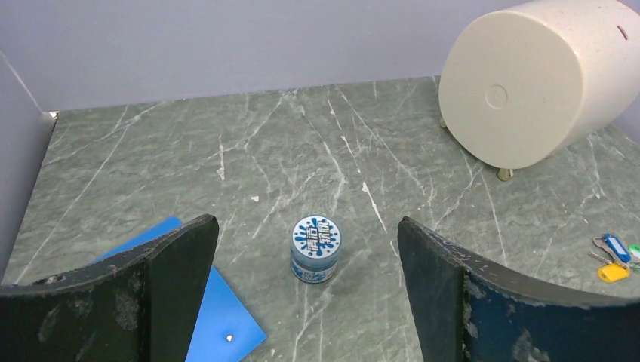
Prompt: Planning a pinch grasp on the small blue-patterned jar: how wide is it? Use centimetres. Leave out the unit.
Response: 6.0

Prompt: If I drew a straight line from the yellow key located at <612, 271> to the small blue-patterned jar located at <316, 237>, how long would it be? Use centimetres. Leave out the unit.
Response: 44.2

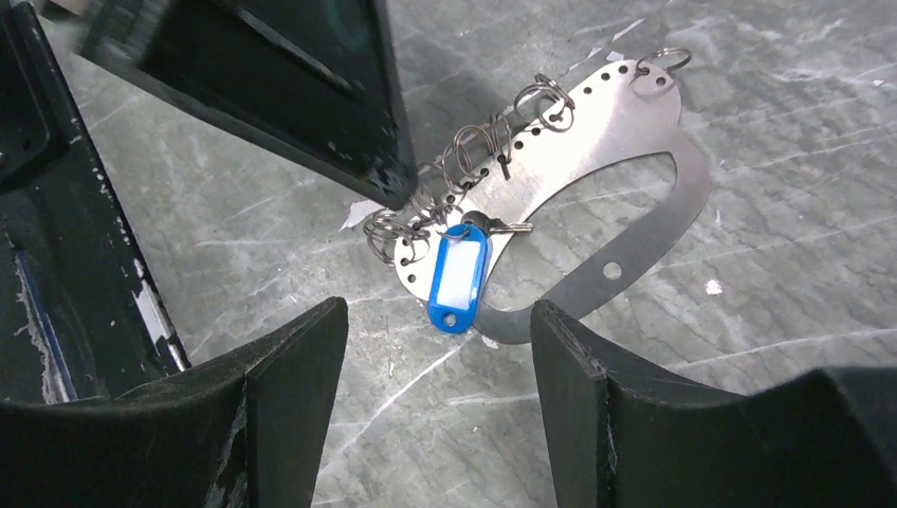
Prompt: Planning a pinch grasp on the blue key: how wide is it? Use centimetres. Leave out the unit.
Response: 2.3

